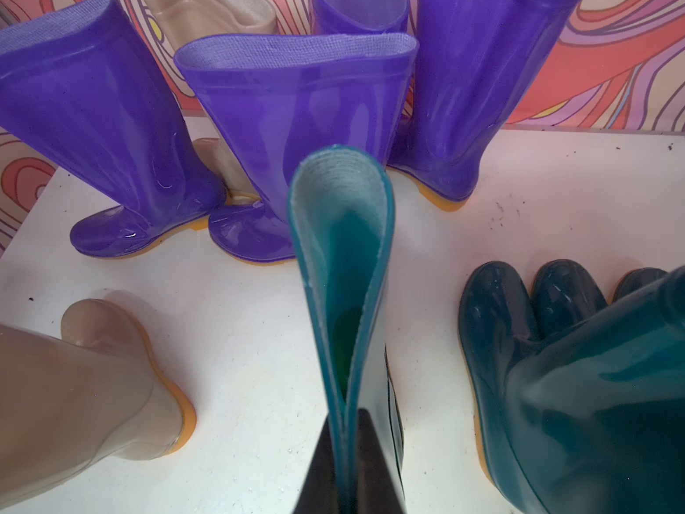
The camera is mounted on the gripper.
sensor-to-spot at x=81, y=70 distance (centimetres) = 27
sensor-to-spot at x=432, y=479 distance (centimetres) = 32
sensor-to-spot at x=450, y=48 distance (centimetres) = 29
